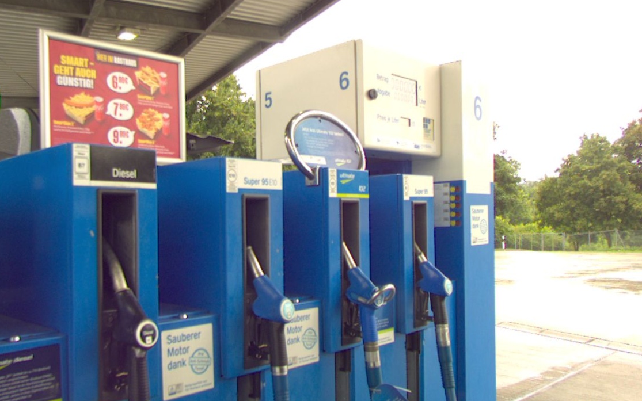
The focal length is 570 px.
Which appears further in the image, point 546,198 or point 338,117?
point 546,198

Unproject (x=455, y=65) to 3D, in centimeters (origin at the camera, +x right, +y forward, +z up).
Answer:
(53, 243, 52)

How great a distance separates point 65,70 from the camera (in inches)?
55.4

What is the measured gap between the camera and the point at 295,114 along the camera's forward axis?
6.70ft

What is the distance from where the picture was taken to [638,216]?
53258mm

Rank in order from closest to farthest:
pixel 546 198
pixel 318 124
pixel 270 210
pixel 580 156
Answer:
pixel 270 210 → pixel 318 124 → pixel 580 156 → pixel 546 198

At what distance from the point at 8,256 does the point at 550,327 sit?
8.57 m

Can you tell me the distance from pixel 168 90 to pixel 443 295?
1183cm

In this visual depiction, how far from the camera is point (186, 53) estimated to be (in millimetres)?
1510

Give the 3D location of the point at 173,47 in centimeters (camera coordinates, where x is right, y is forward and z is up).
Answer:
(-43, 163, 43)

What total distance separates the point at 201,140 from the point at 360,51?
0.61 metres

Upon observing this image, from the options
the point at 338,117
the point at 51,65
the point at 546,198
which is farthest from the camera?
the point at 546,198

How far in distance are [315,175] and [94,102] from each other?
0.65 m

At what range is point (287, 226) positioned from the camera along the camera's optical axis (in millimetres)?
1903

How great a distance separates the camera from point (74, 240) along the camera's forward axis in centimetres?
152

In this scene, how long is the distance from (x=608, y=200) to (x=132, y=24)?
56806 millimetres

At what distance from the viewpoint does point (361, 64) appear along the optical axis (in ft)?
6.24

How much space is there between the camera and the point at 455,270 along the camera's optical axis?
2110cm

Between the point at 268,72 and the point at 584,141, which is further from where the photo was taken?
the point at 584,141

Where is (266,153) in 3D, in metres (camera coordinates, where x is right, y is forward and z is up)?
(-0.18, 1.90, 0.15)

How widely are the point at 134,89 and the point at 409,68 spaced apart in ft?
2.80

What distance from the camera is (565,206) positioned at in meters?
56.8

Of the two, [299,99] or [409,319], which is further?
[409,319]
